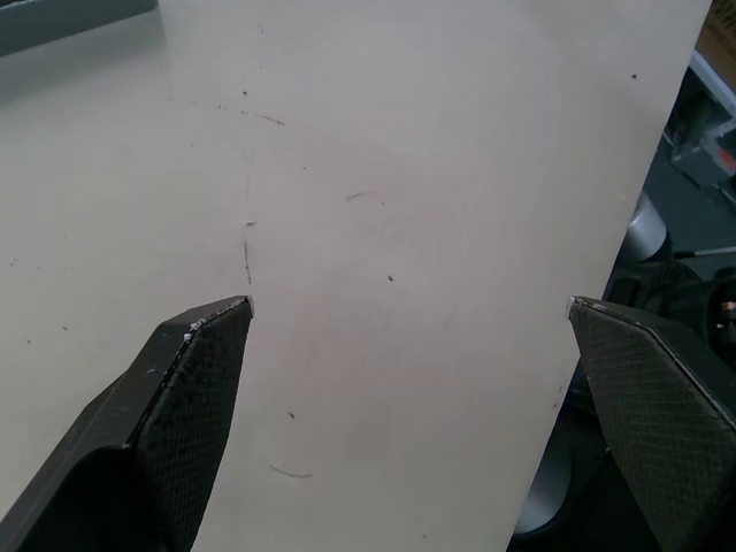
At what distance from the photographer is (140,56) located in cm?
13.8

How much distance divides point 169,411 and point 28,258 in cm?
7.8

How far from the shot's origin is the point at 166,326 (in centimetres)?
7.4

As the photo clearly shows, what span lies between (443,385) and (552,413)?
4.7 cm

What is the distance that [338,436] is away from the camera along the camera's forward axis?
12.7 centimetres

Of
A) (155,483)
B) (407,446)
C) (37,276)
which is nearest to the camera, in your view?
(155,483)

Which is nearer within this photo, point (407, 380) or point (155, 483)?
point (155, 483)

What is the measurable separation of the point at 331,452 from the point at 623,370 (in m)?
0.078

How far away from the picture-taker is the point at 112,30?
0.445 feet

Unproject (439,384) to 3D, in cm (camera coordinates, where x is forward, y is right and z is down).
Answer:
(14.7, 2.3, 3.6)

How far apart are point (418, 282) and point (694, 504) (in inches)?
4.05

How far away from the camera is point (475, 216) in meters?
0.177

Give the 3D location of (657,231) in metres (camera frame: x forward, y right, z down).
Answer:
(0.408, 0.262, -0.038)

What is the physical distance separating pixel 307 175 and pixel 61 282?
0.256 feet

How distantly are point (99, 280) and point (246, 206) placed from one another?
4.6 cm

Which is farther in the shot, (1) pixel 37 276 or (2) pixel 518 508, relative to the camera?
(2) pixel 518 508

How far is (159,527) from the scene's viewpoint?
6.2cm

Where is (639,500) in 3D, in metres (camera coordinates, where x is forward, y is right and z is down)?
(0.073, 0.044, 0.037)

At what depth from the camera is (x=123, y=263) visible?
4.75 inches

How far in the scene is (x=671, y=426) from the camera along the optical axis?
67 mm

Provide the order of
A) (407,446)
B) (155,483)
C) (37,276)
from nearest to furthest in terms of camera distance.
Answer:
(155,483), (37,276), (407,446)

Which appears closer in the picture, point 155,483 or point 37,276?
point 155,483

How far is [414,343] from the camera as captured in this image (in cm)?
14.8
